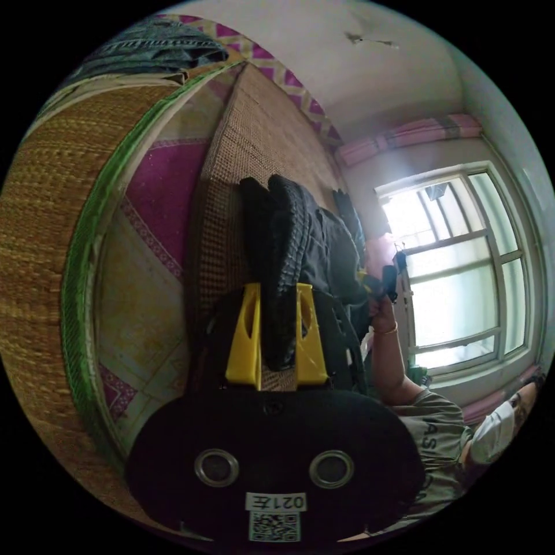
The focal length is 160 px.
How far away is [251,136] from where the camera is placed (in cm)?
29.5

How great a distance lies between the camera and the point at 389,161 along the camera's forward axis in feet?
4.715

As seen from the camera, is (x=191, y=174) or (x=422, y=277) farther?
(x=422, y=277)

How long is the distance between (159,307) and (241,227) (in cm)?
15.2

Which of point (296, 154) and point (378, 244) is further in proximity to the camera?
point (378, 244)

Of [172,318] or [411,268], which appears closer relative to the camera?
[172,318]

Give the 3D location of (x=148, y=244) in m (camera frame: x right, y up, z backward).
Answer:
(-0.135, 0.041, -0.133)

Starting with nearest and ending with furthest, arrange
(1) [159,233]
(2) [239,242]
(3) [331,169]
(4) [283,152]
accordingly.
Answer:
(1) [159,233] < (2) [239,242] < (4) [283,152] < (3) [331,169]

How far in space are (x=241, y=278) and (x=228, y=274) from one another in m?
0.019

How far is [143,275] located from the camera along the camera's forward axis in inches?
4.93

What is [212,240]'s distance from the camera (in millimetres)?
185

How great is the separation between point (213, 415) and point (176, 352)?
12.8 centimetres

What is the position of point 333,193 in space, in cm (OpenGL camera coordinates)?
(30.0, 52.1, -84.5)

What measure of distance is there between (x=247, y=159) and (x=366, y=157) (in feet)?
7.323

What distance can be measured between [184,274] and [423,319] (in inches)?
95.23

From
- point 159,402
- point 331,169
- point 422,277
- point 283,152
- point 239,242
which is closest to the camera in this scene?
point 159,402

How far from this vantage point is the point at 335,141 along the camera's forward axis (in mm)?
1691

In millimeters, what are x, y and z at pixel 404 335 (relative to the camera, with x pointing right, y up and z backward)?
(1564, -648, -1692)

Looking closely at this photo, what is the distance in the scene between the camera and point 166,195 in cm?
15.0

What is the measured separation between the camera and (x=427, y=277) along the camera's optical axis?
61.10 inches

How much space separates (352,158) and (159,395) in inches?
100.10

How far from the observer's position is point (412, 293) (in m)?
1.616

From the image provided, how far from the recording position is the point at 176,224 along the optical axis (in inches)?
6.27
